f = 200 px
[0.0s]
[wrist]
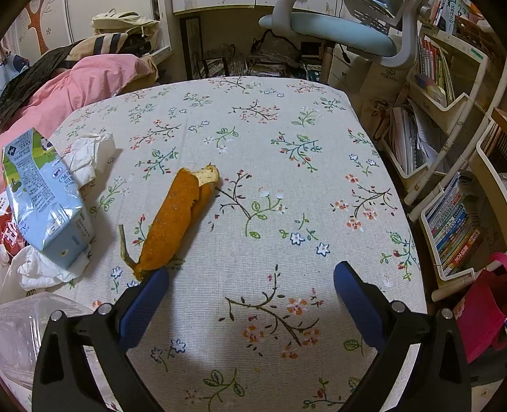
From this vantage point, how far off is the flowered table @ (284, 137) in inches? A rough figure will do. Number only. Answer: 7
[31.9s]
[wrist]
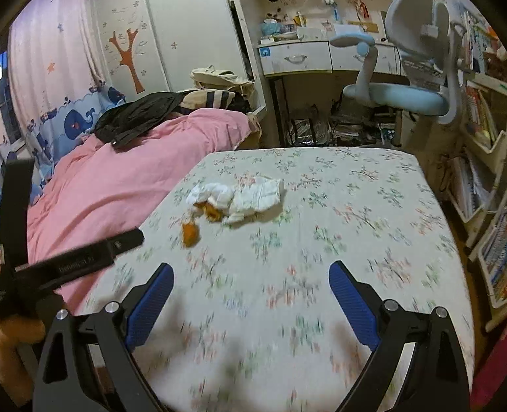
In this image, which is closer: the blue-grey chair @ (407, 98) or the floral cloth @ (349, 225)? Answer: floral cloth
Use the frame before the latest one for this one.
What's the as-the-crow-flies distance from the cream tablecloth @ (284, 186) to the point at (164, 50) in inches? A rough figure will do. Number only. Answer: 39
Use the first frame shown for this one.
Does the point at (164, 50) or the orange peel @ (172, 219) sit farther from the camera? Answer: point at (164, 50)
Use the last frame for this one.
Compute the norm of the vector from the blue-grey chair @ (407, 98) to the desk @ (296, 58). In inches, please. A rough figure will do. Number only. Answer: 30
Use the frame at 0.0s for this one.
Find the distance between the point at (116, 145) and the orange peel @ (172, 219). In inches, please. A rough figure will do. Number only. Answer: 6
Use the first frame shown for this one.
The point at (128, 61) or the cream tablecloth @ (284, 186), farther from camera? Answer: point at (128, 61)
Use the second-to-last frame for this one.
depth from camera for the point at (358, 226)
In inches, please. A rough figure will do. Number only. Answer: 5
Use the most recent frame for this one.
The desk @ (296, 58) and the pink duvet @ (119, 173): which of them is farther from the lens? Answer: desk
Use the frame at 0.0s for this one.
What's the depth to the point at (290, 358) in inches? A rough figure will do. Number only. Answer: 3
